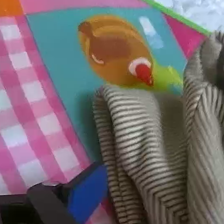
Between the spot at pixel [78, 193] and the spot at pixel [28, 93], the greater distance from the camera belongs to the spot at pixel [28, 93].
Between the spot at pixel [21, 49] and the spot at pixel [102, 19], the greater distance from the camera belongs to the spot at pixel [102, 19].
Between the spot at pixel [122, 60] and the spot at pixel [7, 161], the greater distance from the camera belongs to the spot at pixel [122, 60].
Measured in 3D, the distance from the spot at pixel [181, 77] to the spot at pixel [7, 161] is twenty-two centimetres.
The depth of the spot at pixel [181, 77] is thirty-four centimetres.
